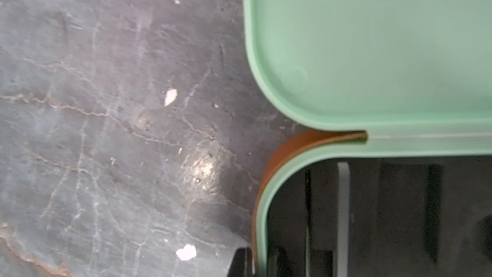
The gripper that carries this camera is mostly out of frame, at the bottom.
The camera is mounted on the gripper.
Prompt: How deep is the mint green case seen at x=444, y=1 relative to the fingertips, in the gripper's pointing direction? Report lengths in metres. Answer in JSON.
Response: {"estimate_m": 0.018}

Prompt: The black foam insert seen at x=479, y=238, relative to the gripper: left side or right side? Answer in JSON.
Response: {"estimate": "right"}

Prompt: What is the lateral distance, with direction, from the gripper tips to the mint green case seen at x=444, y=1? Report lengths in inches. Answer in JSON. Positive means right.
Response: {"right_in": 2.1}

